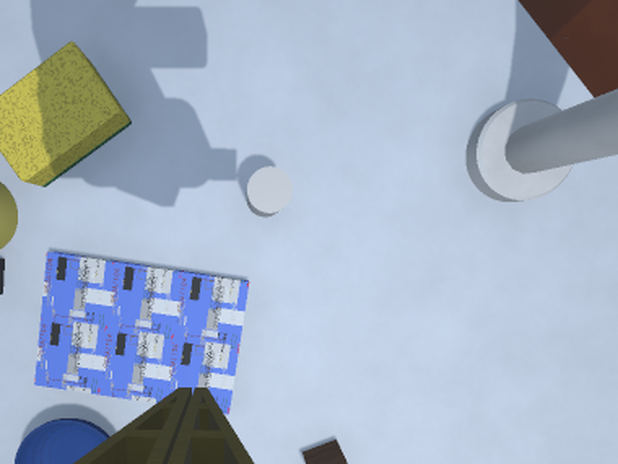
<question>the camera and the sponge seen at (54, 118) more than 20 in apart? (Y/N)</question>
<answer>N</answer>
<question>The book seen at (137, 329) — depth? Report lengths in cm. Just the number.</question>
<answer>33.2</answer>
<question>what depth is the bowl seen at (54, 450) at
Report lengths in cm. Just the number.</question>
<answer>32.0</answer>
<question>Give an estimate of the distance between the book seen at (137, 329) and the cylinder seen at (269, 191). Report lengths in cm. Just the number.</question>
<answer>18.5</answer>
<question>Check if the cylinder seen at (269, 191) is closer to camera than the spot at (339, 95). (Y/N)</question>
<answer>Y</answer>
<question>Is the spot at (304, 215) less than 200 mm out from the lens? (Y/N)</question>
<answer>N</answer>
